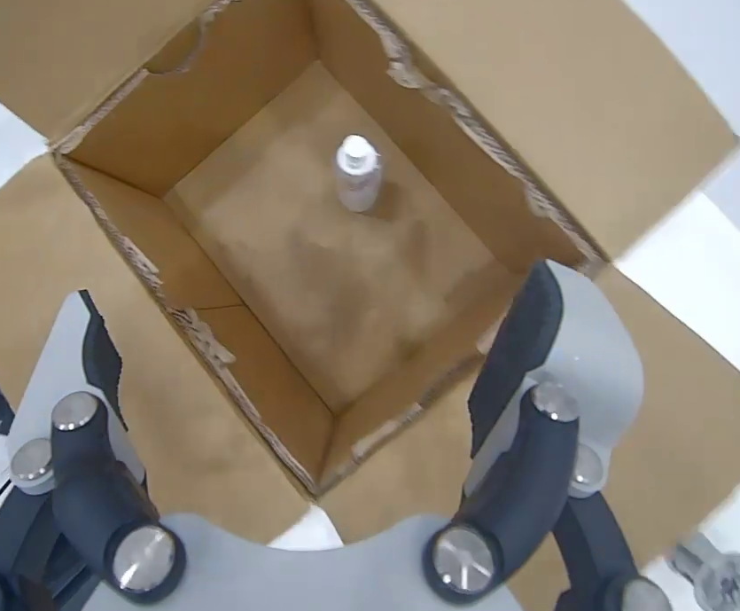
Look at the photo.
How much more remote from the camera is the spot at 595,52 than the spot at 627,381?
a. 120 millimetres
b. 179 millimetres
b.

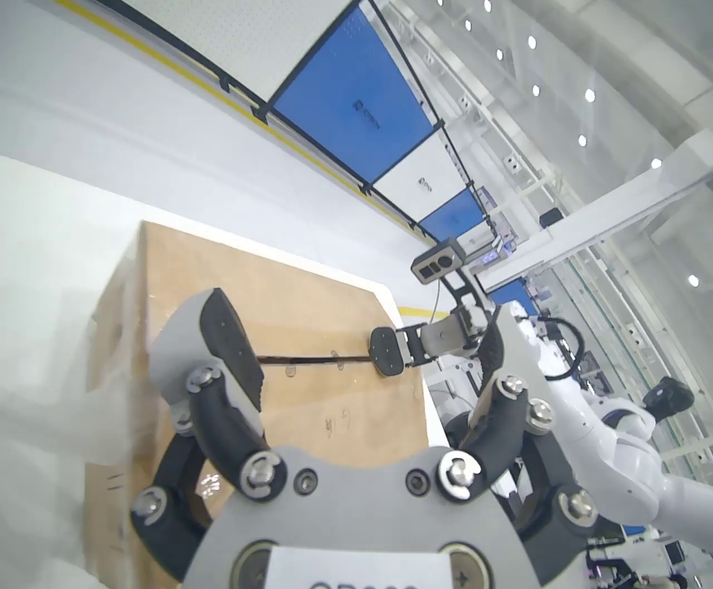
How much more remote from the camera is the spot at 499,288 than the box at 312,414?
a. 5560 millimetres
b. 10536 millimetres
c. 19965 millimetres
a.

